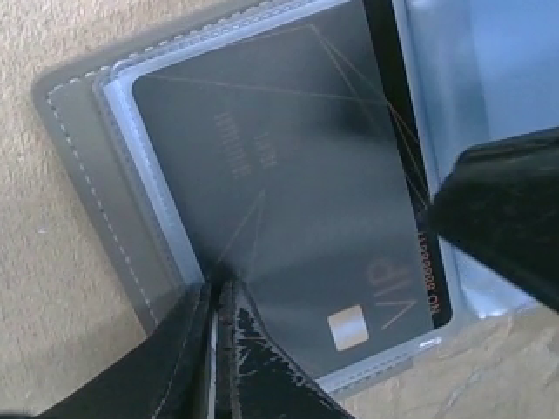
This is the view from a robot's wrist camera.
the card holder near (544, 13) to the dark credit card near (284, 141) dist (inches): 2.6
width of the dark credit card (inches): 2.2
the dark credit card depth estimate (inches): 5.7
